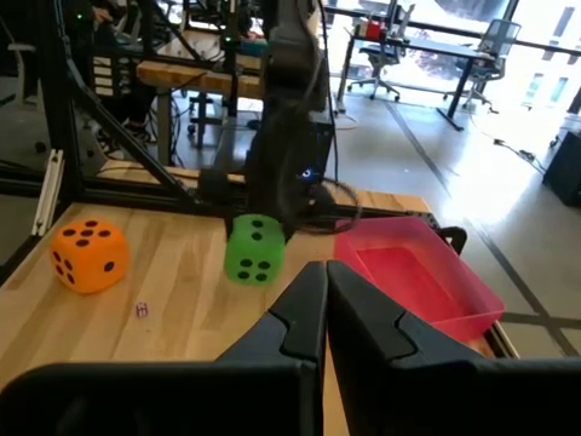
Side to side, the width of the green die at column 256, row 241 is about 8.0 cm.
In camera coordinates, the green die at column 256, row 241 has a depth of 53.8 cm.
The distance from the camera to the pink tray is 78.4 cm.
